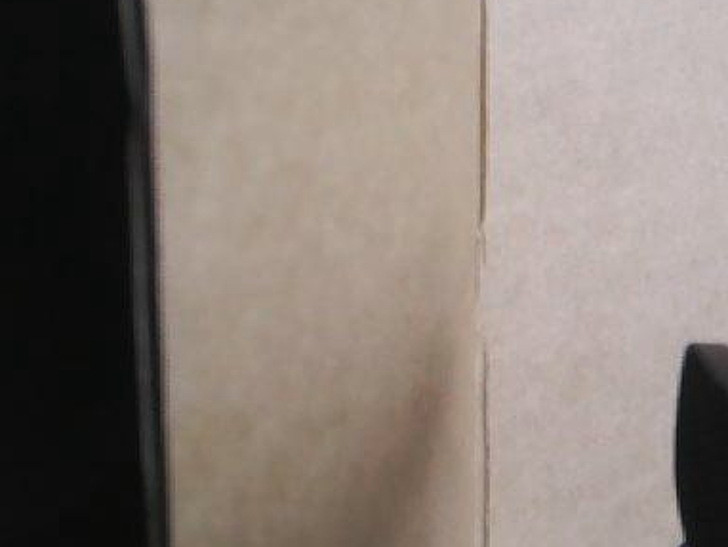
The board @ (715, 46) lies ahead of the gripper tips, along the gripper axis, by 9.9 cm.
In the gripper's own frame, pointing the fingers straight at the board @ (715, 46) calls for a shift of 5.1 cm to the right and 2.5 cm up.
